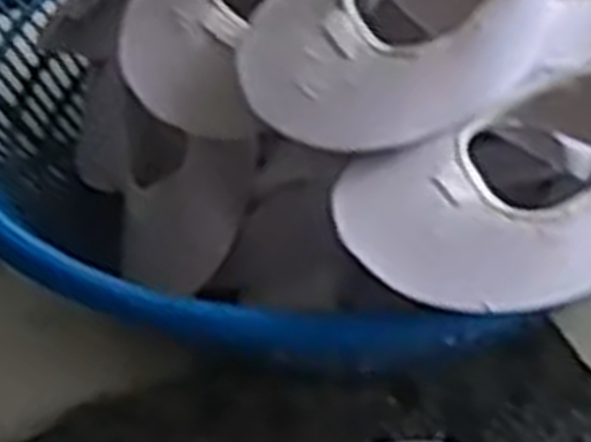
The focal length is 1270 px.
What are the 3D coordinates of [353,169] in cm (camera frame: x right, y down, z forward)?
(3.0, -2.7, 65.5)

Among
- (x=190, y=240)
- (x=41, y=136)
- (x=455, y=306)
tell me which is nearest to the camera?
(x=455, y=306)

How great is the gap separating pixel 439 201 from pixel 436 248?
0.96 inches

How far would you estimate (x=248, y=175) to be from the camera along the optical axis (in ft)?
2.453

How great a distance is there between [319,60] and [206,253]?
17.2 cm

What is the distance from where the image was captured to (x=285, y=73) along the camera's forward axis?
2.194 ft

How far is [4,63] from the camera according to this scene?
34.51 inches

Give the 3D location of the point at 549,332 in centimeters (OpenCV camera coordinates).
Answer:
(15.1, 6.7, 77.2)

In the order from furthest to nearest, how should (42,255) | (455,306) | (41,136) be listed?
(41,136) > (42,255) > (455,306)

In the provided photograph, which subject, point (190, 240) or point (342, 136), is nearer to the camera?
point (342, 136)

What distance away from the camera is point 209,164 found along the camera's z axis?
0.752m

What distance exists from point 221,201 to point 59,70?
0.751ft

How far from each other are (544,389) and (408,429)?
0.279ft

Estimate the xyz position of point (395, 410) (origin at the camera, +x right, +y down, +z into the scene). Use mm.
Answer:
(58, 110, 746)

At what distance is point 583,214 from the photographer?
24.20 inches

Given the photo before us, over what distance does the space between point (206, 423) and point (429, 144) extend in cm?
22.5

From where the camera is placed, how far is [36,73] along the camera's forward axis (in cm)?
90.0

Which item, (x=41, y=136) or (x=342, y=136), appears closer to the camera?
(x=342, y=136)

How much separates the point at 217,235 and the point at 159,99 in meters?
0.093

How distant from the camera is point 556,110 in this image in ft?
2.239

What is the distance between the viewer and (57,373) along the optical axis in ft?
2.688

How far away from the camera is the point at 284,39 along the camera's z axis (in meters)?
0.677

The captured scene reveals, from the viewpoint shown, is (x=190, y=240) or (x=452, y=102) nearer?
(x=452, y=102)
